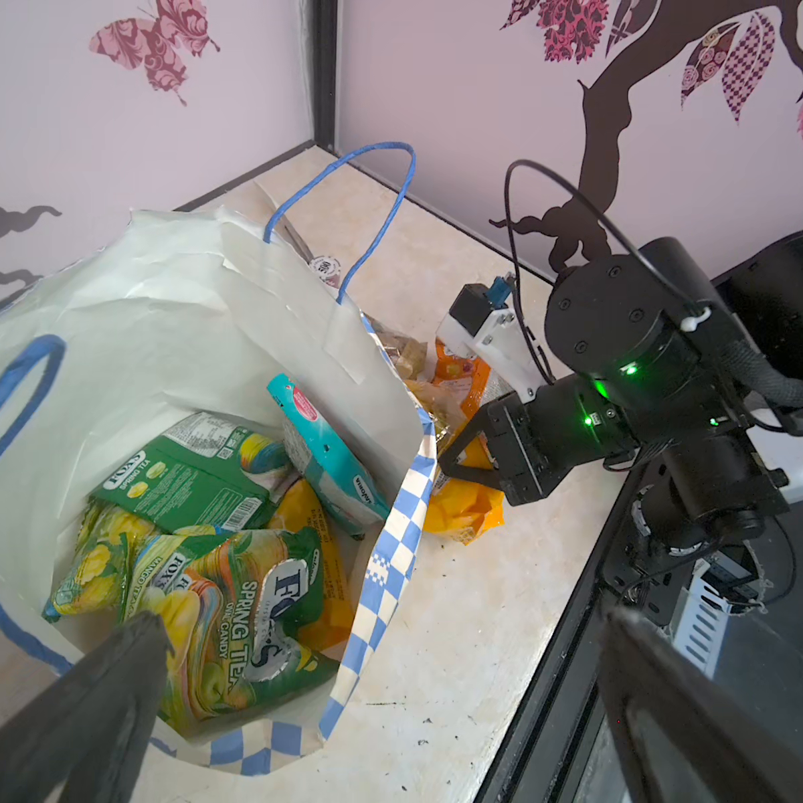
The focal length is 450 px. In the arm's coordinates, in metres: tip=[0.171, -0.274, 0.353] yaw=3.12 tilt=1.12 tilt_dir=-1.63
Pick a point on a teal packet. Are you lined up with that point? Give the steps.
Teal packet: at (323, 458)
Going straight down, the gripper lands at: (351, 695)
Error right in the image: about -0.021 m
Error up in the image: about 0.145 m
Image right, in the arm's axes = (cos(yaw), sin(yaw)) = (cos(3.12), sin(3.12)) = (-1.000, 0.022)
Image up, in the arm's axes = (-sin(yaw), cos(yaw)) = (-0.022, -1.000)
Move = error right * image right + error up * image up = -0.021 * (-1.000, 0.022) + 0.145 * (-0.022, -1.000) = (0.018, -0.145) m
New position = tip + move = (0.171, -0.274) + (0.018, -0.145) = (0.189, -0.419) m
Distance to move = sqrt(0.018^2 + (-0.145)^2) = 0.146 m
Lined up (within 0.02 m)? 0.146 >= 0.02, so no
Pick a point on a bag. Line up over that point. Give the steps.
Bag: at (144, 332)
Going straight down, the gripper lands at: (351, 695)
Error right in the image: about -0.166 m
Error up in the image: about 0.227 m
Image right, in the arm's axes = (cos(yaw), sin(yaw)) = (cos(3.12), sin(3.12)) = (-1.000, 0.022)
Image up, in the arm's axes = (-sin(yaw), cos(yaw)) = (-0.022, -1.000)
Move = error right * image right + error up * image up = -0.166 * (-1.000, 0.022) + 0.227 * (-0.022, -1.000) = (0.161, -0.231) m
New position = tip + move = (0.171, -0.274) + (0.161, -0.231) = (0.332, -0.505) m
Distance to move = sqrt(0.161^2 + (-0.231)^2) = 0.282 m
Already lined up (within 0.02 m)? 0.282 >= 0.02, so no
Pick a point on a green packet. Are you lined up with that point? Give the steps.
Green packet: at (211, 475)
Going straight down, the gripper lands at: (351, 695)
Error right in the image: about -0.129 m
Error up in the image: about 0.176 m
Image right, in the arm's axes = (cos(yaw), sin(yaw)) = (cos(3.12), sin(3.12)) = (-1.000, 0.022)
Image up, in the arm's axes = (-sin(yaw), cos(yaw)) = (-0.022, -1.000)
Move = error right * image right + error up * image up = -0.129 * (-1.000, 0.022) + 0.176 * (-0.022, -1.000) = (0.125, -0.179) m
New position = tip + move = (0.171, -0.274) + (0.125, -0.179) = (0.296, -0.453) m
Distance to move = sqrt(0.125^2 + (-0.179)^2) = 0.218 m
Lined up (within 0.02 m)? 0.218 >= 0.02, so no
